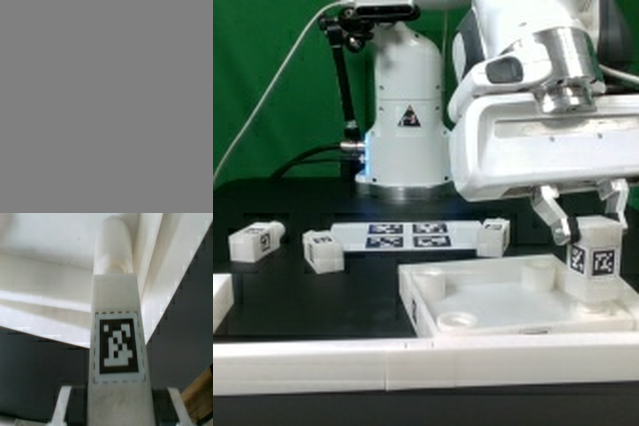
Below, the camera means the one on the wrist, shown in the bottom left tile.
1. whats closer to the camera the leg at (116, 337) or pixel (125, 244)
The leg at (116, 337)
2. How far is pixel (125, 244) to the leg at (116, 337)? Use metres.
0.056 metres
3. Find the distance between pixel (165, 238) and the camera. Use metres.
0.110 metres
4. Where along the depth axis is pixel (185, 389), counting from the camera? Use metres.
0.293 metres
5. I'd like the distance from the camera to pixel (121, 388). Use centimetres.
6.8 centimetres
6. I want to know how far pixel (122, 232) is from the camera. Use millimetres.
120 millimetres
